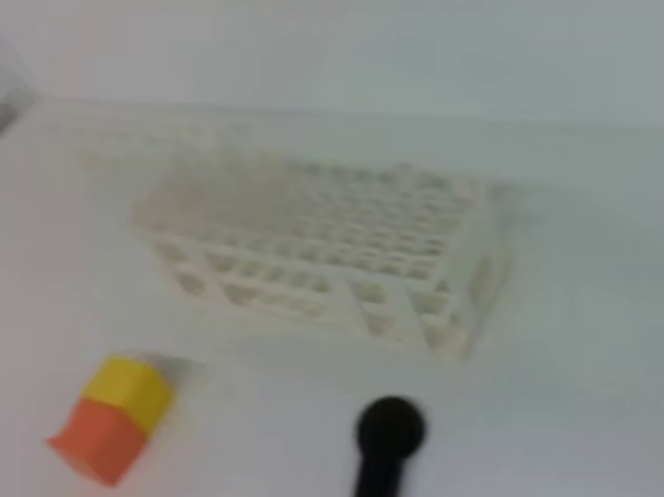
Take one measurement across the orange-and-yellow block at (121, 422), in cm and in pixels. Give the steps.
Real size ~ 4.9 cm
Edge pixels: (81, 395), (148, 440)
Size in pixels = sqrt((148 - 81)**2 + (440 - 395)**2) = 81 px
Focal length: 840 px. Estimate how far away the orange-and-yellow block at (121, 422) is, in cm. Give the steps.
Depth = focal length * real size / size in pixels = 840 * 4.9 / 81 = 50.8 cm
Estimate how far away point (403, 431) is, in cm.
50.5
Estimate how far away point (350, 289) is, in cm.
52.0
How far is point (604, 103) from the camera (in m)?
0.640
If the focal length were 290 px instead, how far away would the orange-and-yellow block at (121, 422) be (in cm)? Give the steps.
Depth = focal length * real size / size in pixels = 290 * 4.9 / 81 = 17.5 cm
